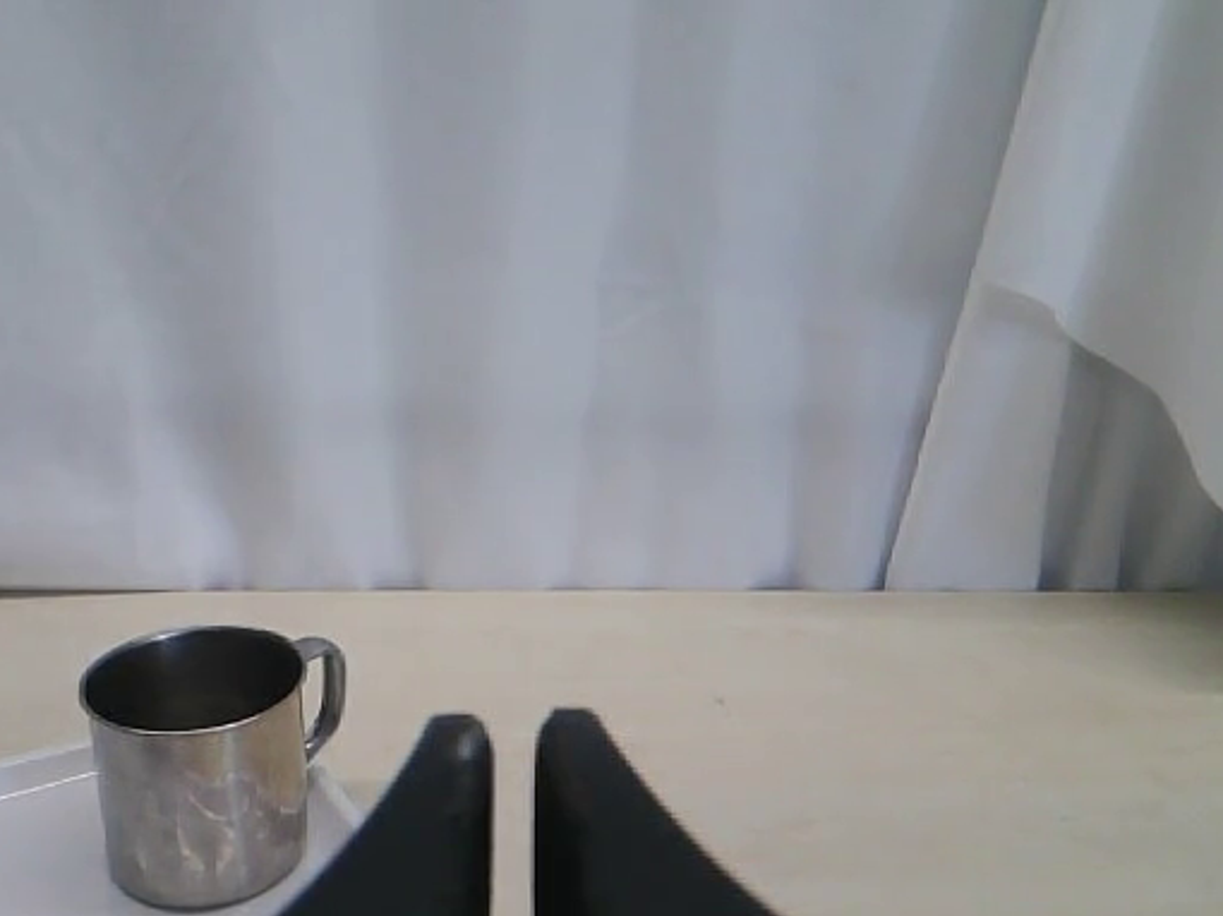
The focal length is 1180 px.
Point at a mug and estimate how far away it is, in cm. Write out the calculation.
Position in the image: (202, 754)
Edge pixels: (212, 627), (212, 905)
Apparent span = 905 - 627 = 278 px
Physical span ≈ 10.7 cm
Distance from the camera = focal length × physical span / apparent span = 1180 × 10.7 / 278 = 45.4 cm
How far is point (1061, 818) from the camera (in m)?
0.525
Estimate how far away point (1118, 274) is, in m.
0.670
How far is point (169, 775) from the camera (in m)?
0.416
